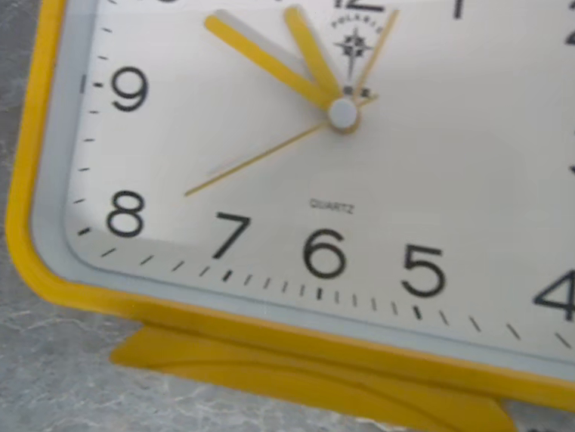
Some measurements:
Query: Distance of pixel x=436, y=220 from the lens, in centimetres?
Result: Estimated at 13.7 cm.
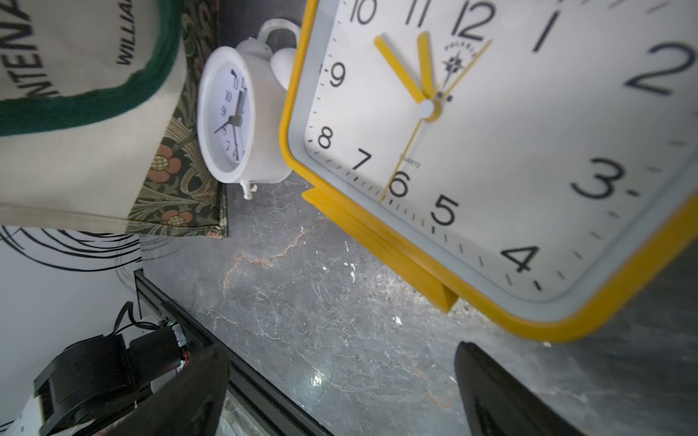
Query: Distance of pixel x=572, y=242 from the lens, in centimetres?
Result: Estimated at 7.7 cm.
